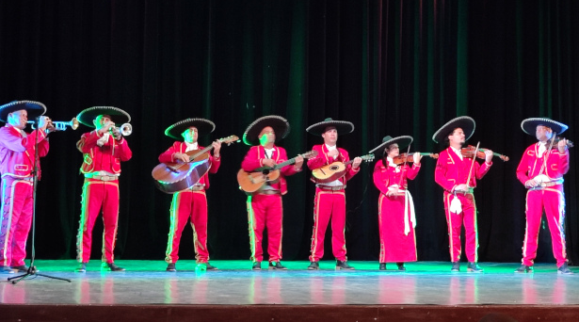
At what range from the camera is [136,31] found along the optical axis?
10.0m

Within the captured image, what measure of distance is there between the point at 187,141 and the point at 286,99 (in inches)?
96.7

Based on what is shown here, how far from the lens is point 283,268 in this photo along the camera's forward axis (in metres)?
8.38

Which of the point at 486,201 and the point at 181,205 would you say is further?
the point at 486,201

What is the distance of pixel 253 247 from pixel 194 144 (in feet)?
4.72

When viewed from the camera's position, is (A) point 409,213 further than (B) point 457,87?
No

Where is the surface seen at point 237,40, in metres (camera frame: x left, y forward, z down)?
(0.76, 10.31, -1.77)

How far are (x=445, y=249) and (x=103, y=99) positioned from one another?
5513mm

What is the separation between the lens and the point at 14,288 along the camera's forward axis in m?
5.63

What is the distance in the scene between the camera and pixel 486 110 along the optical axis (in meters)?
10.7

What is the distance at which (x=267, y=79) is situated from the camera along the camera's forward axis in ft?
34.0

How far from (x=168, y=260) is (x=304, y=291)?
2740 millimetres

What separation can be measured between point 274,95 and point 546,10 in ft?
14.2

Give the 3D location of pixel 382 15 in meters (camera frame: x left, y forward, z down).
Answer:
(-1.41, 10.56, -2.20)

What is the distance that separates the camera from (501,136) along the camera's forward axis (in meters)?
10.7

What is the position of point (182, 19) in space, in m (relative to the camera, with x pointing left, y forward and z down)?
(1.56, 10.16, -2.06)

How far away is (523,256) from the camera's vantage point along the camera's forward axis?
27.6ft

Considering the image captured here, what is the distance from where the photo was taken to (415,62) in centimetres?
1061

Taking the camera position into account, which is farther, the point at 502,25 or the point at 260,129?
the point at 502,25

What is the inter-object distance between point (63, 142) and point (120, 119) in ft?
6.49

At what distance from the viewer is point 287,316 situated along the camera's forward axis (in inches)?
183
